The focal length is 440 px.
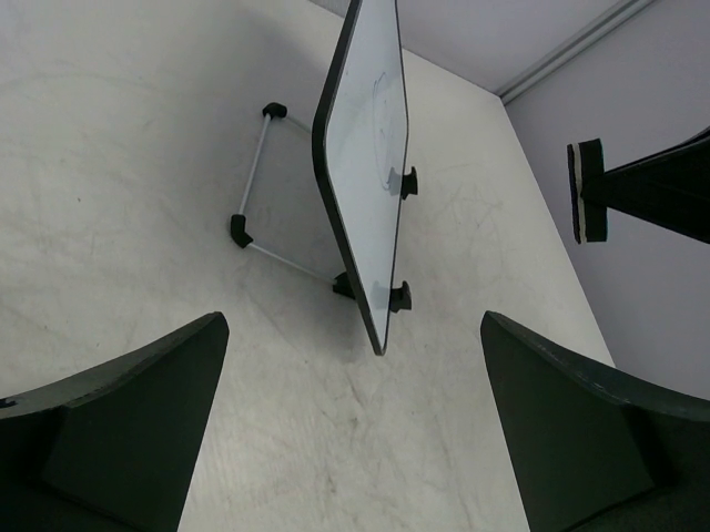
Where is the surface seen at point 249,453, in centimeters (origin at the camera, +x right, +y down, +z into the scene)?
(-6.8, 11.2, 26.8)

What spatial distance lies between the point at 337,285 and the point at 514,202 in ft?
1.485

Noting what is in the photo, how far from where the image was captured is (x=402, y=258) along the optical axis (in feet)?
1.462

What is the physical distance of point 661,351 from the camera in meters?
0.737

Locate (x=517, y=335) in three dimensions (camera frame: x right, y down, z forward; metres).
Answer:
(0.044, 0.017, 0.120)

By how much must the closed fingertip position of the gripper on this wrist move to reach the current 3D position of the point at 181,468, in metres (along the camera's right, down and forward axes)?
(-0.045, 0.034, -0.036)

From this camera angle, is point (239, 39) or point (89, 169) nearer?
point (89, 169)

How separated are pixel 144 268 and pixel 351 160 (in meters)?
0.145

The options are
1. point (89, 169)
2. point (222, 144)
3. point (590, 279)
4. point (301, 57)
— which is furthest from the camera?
point (590, 279)

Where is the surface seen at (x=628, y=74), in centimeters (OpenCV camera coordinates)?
(47.0, -34.6, 75.1)

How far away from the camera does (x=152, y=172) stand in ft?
0.979

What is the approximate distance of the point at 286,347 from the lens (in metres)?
0.315

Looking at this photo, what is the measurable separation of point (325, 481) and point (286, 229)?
193mm

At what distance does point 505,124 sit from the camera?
0.825 m

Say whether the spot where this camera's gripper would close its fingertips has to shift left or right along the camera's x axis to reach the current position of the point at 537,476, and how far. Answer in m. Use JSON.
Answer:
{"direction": "right", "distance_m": 0.045}

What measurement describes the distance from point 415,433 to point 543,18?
716 mm

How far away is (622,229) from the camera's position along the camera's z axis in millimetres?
768

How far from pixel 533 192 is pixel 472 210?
0.258 meters

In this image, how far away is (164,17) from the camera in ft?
1.189

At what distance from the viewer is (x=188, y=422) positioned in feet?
0.383

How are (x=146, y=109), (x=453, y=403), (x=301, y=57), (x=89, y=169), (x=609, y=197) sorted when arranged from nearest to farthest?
(x=89, y=169)
(x=609, y=197)
(x=146, y=109)
(x=453, y=403)
(x=301, y=57)

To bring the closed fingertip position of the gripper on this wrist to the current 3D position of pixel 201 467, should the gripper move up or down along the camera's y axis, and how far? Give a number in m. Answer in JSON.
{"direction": "down", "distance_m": 0.094}

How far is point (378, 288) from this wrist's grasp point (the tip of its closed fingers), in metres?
0.175

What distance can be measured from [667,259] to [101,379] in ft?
2.811

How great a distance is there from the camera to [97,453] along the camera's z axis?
7.7 centimetres

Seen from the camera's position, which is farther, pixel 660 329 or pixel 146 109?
pixel 660 329

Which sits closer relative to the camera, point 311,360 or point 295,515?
point 295,515
